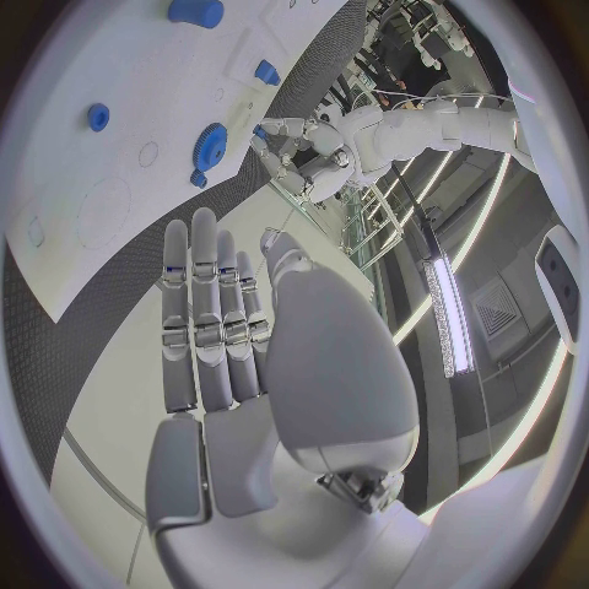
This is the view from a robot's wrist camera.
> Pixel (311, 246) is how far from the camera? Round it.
Roughly 110 cm from the viewpoint.
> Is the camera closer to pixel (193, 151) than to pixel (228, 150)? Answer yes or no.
yes
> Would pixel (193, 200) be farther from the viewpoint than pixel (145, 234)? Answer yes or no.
yes
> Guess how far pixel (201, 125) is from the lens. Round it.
It's about 14 cm away.
